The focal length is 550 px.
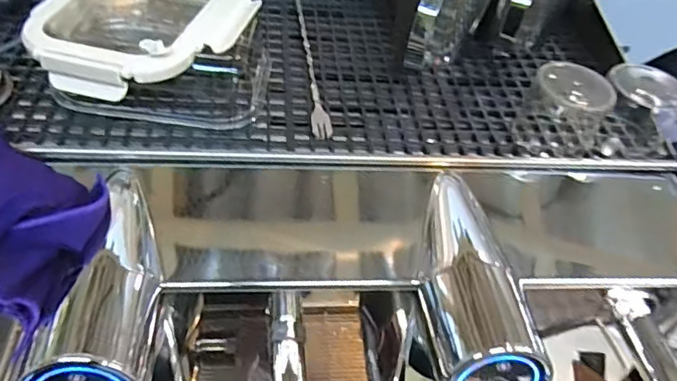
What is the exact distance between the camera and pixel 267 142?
0.428 metres

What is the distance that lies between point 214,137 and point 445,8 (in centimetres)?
23.7

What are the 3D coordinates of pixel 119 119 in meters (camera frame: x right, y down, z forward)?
(-0.173, -0.056, 0.426)

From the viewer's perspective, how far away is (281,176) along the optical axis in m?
0.978

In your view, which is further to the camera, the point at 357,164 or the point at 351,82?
the point at 351,82

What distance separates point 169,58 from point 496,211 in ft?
2.058

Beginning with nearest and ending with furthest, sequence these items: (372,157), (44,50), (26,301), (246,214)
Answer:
(26,301), (44,50), (372,157), (246,214)

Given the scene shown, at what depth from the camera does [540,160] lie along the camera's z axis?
1.482 ft

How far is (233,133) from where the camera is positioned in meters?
0.430

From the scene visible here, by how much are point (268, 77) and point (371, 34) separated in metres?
0.128

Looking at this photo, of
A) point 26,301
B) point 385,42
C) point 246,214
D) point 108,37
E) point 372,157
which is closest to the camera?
point 26,301

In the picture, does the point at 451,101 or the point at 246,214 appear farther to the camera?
the point at 246,214

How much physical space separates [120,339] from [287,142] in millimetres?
186

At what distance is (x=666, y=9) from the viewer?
2.492 feet

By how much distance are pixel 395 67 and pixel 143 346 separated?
1.068 ft

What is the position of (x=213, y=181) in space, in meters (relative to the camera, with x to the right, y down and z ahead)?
(-0.200, -0.014, 0.877)

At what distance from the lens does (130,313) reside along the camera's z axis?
0.331 meters

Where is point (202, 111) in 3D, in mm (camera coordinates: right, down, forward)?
(-111, -64, 442)

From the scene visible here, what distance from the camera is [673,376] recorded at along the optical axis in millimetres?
384

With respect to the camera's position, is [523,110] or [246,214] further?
[246,214]

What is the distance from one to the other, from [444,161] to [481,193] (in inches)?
17.89

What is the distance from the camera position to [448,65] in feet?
1.740

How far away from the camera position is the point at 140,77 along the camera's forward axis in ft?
1.234
